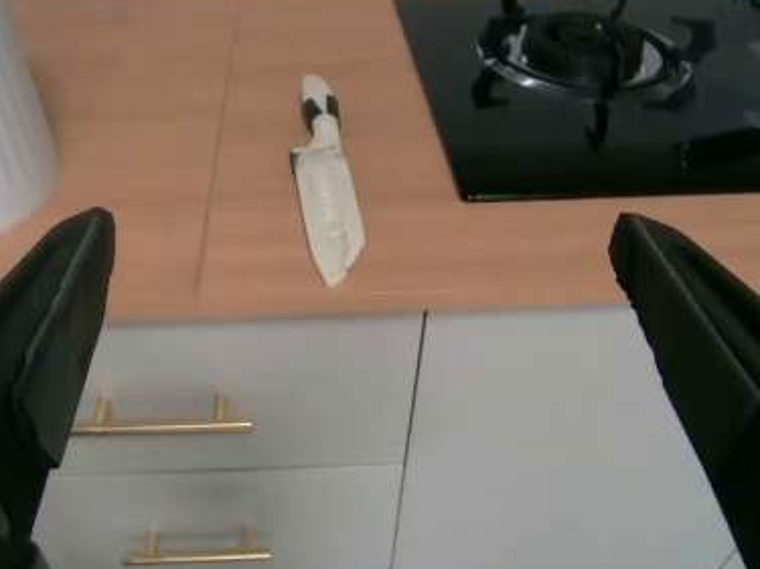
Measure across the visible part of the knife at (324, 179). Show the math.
True size ≈ 4.0 cm
Endpoints: (297, 185), (350, 174)
Apparent size = √((350 - 297)² + (185 - 174)²) = 54 px
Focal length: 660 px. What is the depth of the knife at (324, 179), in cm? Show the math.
Depth = focal length × true size / apparent size = 660 × 4.0 / 54 = 48.9 cm
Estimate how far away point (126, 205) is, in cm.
48.8
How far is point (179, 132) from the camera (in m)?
0.562
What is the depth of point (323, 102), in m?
0.563
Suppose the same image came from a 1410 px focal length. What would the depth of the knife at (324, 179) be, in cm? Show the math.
Depth = focal length × true size / apparent size = 1410 × 4.0 / 54 = 104.4 cm
